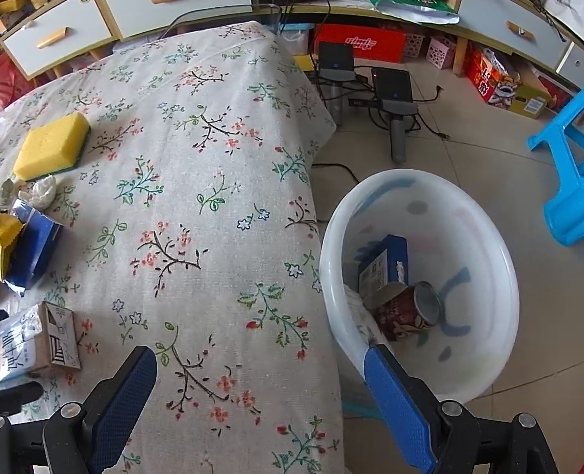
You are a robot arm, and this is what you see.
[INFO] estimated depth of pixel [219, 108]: 10.0 in
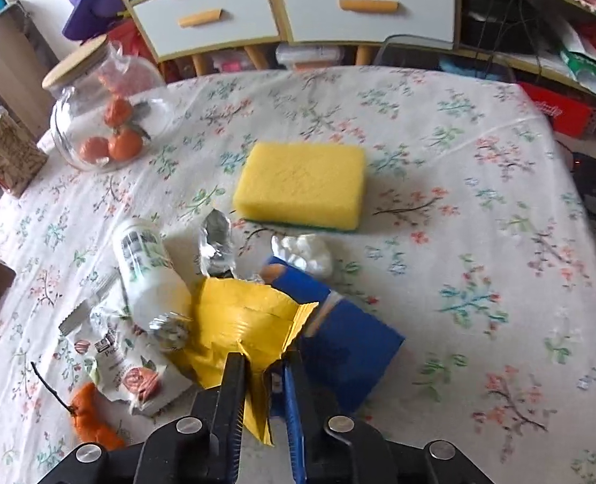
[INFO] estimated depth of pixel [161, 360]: 6.7 in
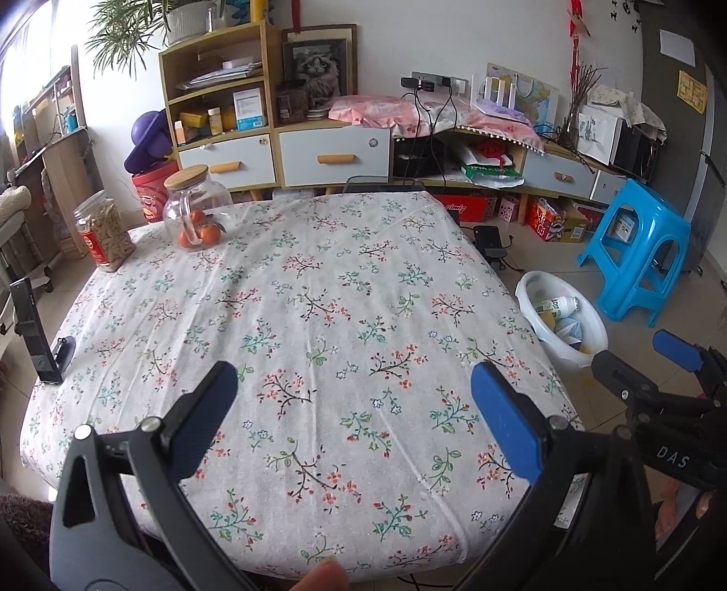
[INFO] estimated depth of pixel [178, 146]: 30.7 in
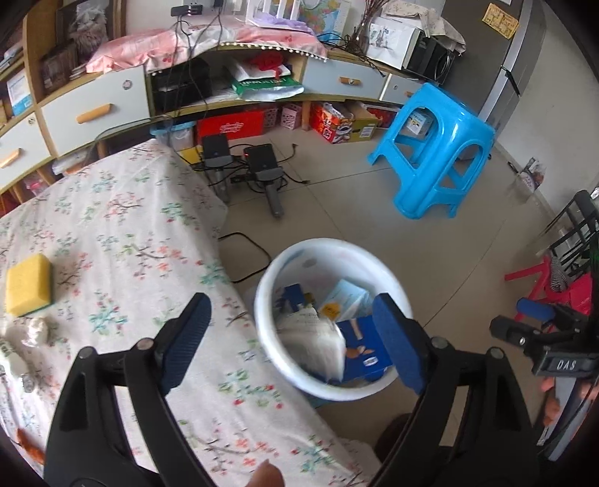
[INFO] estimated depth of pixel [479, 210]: 38.5 in
